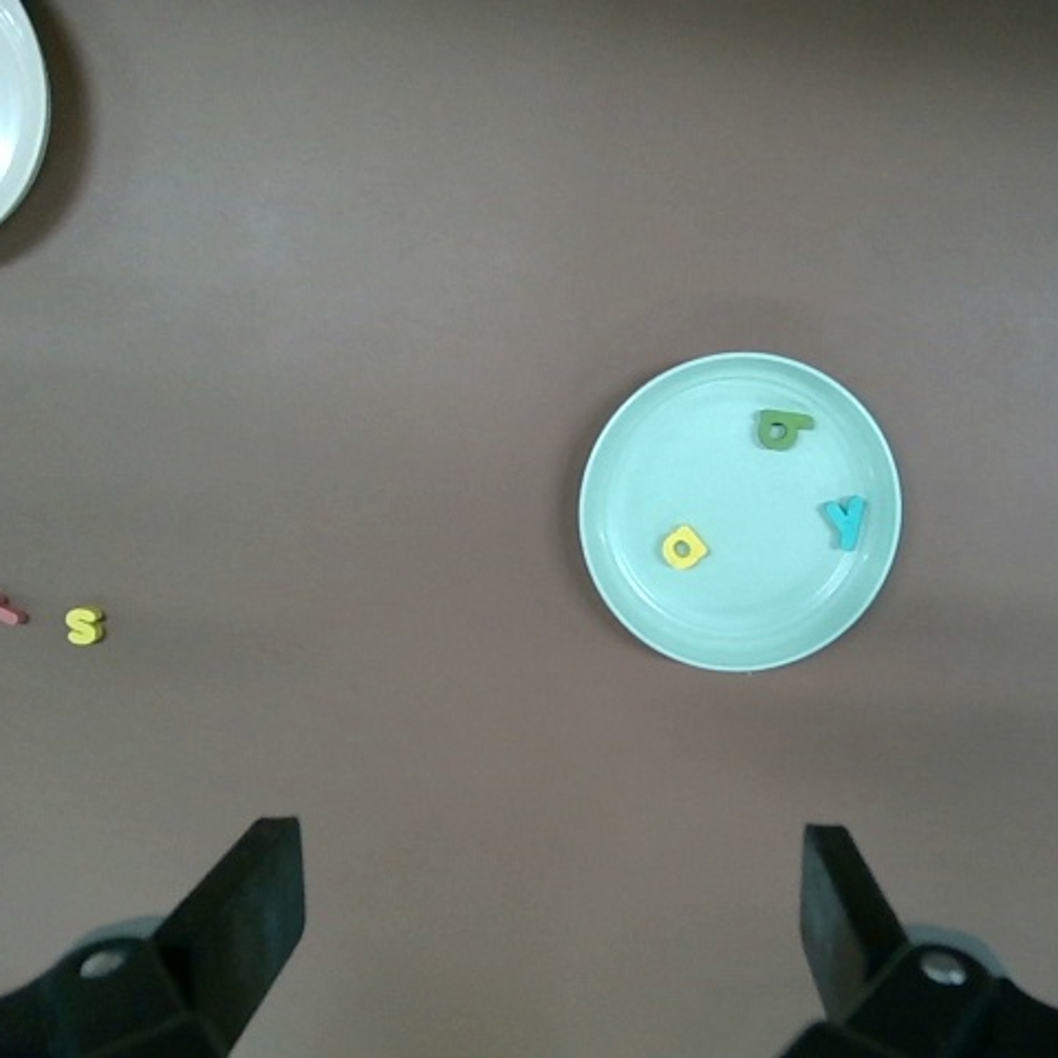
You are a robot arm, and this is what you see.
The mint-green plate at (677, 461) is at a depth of 540 mm.
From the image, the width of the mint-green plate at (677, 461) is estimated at 198 mm.
